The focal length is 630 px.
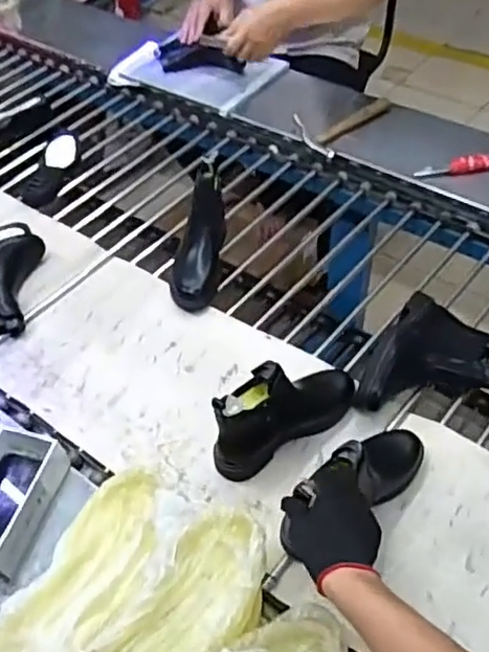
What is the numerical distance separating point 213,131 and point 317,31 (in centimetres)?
47.1

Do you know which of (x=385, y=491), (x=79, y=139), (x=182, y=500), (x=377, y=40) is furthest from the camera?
(x=377, y=40)

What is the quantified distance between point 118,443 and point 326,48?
4.225 feet

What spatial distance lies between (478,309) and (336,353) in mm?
281

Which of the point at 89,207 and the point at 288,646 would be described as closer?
the point at 288,646

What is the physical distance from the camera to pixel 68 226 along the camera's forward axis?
1321mm

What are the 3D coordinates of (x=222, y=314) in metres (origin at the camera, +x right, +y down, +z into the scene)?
(-0.039, -0.016, 1.120)

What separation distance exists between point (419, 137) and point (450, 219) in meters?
0.22

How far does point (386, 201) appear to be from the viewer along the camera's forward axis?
4.336 feet

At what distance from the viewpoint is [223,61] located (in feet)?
5.19

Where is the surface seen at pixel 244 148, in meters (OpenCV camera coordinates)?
(-0.001, -0.397, 1.480)

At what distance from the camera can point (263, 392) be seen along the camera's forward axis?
821 mm

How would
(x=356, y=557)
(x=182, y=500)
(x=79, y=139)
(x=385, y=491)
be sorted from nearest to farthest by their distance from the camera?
1. (x=356, y=557)
2. (x=182, y=500)
3. (x=385, y=491)
4. (x=79, y=139)

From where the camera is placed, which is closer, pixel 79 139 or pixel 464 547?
pixel 464 547

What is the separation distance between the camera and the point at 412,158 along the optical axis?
1.34 metres

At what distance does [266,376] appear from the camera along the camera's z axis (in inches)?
32.31

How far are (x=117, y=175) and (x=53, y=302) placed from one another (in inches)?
16.74

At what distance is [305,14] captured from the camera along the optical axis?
1447mm

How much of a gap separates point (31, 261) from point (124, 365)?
328 mm

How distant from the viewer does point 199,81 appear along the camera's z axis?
1620 millimetres

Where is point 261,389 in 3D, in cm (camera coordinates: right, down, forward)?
(2.2, 8.7, 82.8)

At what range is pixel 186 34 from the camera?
1.64 meters

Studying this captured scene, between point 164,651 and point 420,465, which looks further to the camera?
point 420,465
